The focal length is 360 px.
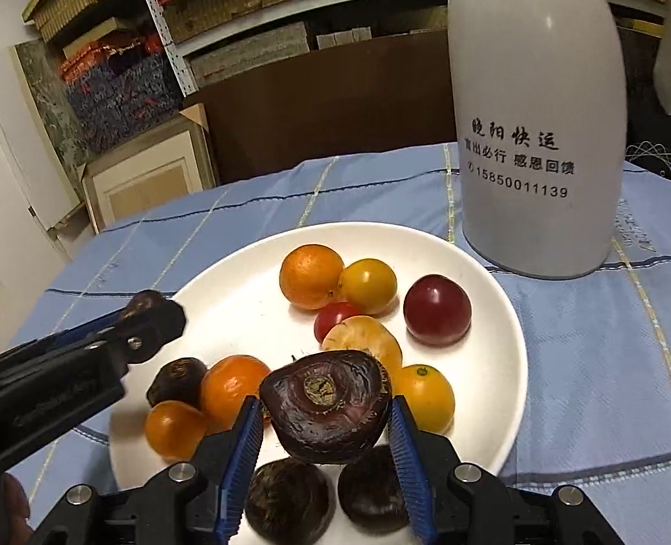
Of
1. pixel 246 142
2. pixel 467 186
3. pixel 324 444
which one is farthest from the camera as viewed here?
pixel 246 142

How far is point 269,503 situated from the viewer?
0.422 feet

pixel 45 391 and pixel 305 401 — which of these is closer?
pixel 45 391

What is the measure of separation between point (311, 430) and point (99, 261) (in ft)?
1.749

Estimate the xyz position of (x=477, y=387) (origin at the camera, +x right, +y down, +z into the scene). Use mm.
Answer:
(76, 60, 174)

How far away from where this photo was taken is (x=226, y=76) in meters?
0.990

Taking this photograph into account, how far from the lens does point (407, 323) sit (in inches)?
8.08

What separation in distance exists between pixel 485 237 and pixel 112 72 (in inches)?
57.90

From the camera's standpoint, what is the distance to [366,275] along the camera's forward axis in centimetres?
22.4

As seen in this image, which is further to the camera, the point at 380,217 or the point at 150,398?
the point at 380,217

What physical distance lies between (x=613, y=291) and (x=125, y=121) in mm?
1518

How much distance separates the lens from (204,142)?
1.023 meters

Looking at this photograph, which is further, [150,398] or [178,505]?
[150,398]

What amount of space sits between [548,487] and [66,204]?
1.634 meters

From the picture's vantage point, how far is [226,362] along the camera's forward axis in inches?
7.39

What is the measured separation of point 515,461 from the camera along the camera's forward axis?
14.5 cm

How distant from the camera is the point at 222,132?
40.81 inches

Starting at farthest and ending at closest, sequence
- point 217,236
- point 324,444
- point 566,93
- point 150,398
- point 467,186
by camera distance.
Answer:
point 217,236 → point 467,186 → point 150,398 → point 566,93 → point 324,444

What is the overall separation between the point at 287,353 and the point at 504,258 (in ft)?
0.575

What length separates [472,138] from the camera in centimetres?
22.5

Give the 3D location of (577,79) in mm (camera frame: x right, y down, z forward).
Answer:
(141, -119, 152)

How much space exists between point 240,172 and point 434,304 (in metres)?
1.041

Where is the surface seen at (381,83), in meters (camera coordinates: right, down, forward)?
(0.128, -0.528, 0.894)
